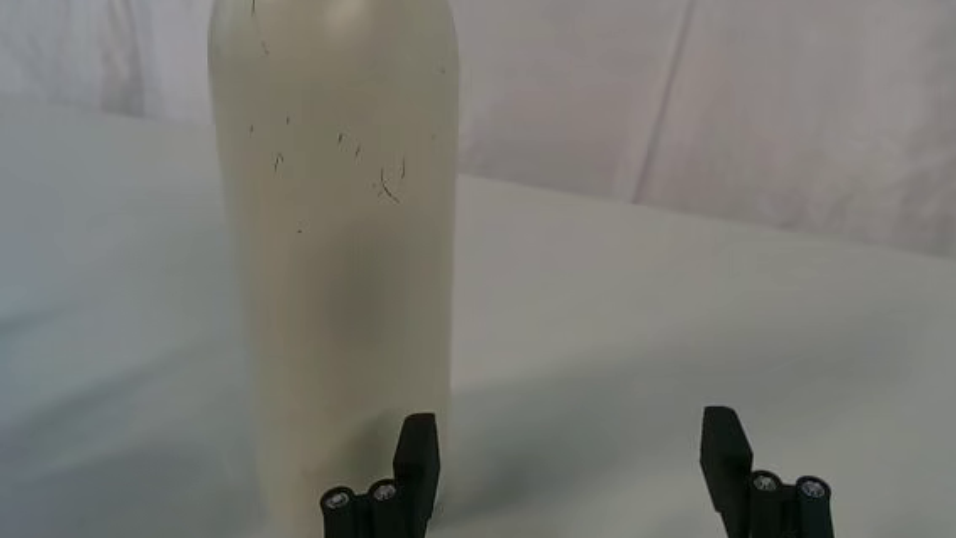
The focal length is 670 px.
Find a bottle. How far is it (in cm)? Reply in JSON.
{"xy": [331, 27], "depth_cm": 15.2}
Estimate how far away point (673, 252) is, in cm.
45.3
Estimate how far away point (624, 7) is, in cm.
51.4
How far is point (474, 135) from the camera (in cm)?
58.3
